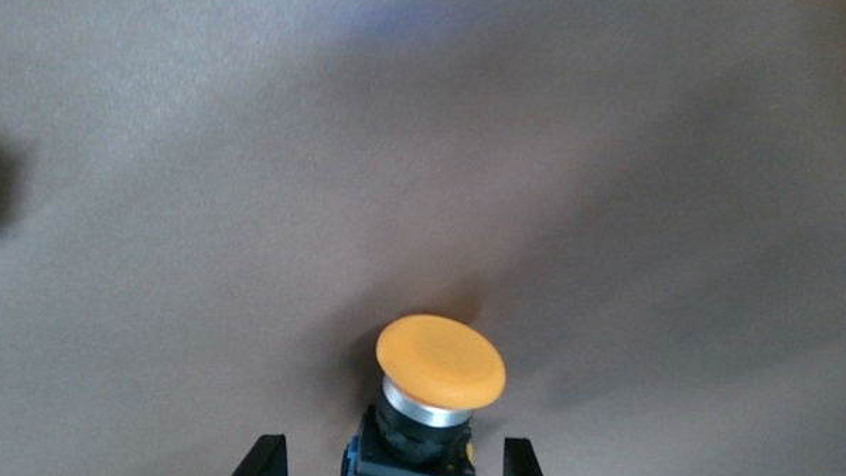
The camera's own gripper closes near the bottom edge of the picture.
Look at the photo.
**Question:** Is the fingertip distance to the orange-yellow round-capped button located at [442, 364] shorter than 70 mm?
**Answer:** Yes.

